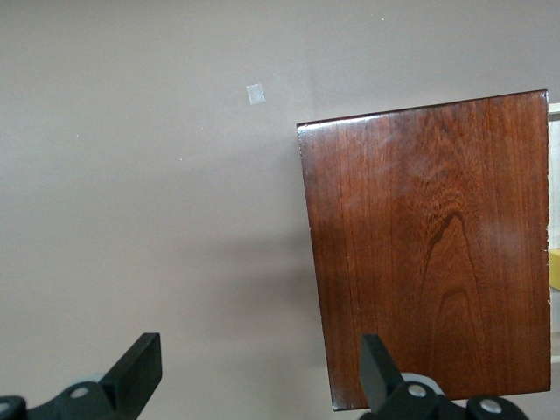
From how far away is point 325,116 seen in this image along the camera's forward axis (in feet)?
1.813

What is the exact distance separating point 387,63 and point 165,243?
478mm

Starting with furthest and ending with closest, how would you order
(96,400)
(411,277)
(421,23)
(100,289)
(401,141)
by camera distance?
(100,289) → (421,23) → (411,277) → (401,141) → (96,400)

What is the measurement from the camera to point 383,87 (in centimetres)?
54.1

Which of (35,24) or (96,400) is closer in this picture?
(96,400)

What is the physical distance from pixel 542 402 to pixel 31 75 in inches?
42.07

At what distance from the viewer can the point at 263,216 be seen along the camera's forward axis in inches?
22.99

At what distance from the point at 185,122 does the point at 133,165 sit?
0.387 ft

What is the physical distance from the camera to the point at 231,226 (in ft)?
1.934

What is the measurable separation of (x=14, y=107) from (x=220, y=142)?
355mm

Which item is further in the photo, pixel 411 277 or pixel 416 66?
pixel 416 66

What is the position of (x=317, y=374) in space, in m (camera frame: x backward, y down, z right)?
(-0.629, 0.298, 0.064)

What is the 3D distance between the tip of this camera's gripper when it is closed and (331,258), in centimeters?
22.1

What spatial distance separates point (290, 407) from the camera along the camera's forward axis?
64.2cm

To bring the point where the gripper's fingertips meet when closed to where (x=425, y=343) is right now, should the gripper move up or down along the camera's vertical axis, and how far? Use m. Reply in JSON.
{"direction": "down", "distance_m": 0.088}

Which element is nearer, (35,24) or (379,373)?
(379,373)

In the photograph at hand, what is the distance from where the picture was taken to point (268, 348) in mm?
624

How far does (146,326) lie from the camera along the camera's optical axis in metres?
0.627

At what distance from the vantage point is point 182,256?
60.2 centimetres

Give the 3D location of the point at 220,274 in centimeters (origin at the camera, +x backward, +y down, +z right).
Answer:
(-60.5, 10.8, -11.0)

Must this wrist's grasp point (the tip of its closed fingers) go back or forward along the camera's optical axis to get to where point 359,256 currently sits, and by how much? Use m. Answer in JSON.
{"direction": "forward", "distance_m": 0.210}

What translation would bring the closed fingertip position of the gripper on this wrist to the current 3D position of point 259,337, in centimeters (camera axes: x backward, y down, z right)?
(-45.7, 16.5, -3.2)

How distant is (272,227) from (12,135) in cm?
47.4

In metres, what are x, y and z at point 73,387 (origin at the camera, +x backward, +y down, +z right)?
(-0.110, 0.057, -0.069)

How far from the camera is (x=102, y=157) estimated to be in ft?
1.896

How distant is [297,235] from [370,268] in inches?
8.80

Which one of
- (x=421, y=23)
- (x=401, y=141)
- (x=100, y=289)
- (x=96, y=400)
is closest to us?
(x=96, y=400)
